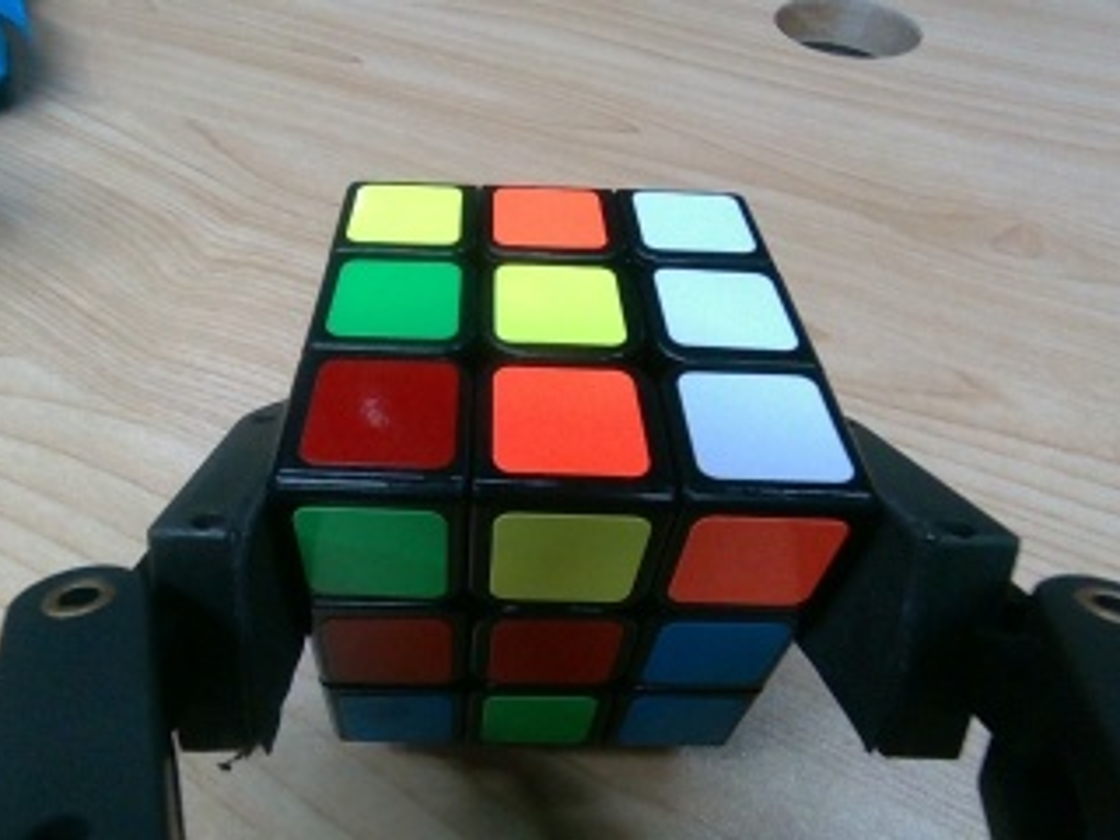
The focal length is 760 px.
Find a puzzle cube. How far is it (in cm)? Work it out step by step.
Location: (558, 474)
Opposite edges: (278, 463), (855, 463)
Span in the image = 855 - 278 = 577 px
Actual span ≈ 5.5 cm
Distance = focal length · actual span / span in the image = 760 · 5.5 / 577 = 7.2 cm
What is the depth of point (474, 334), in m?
0.074
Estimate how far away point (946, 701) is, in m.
0.073
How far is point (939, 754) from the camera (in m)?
0.075
